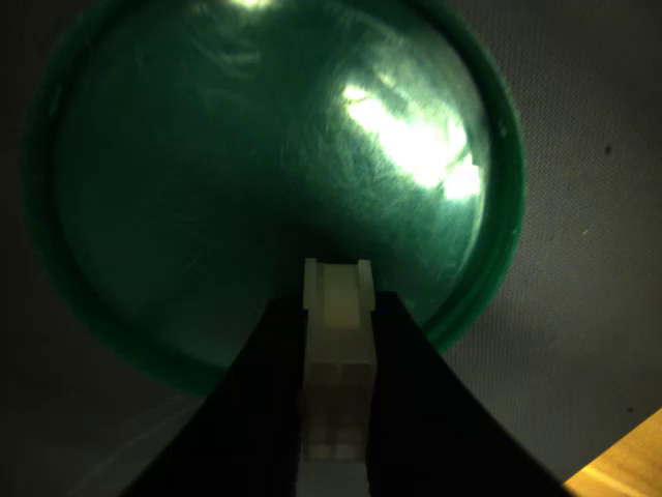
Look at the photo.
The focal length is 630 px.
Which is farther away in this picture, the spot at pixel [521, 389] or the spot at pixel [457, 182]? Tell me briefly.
The spot at pixel [521, 389], by depth.
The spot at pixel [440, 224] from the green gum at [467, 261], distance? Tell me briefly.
I can't spot any green gum.
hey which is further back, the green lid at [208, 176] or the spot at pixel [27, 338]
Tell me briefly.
My answer is the spot at pixel [27, 338].
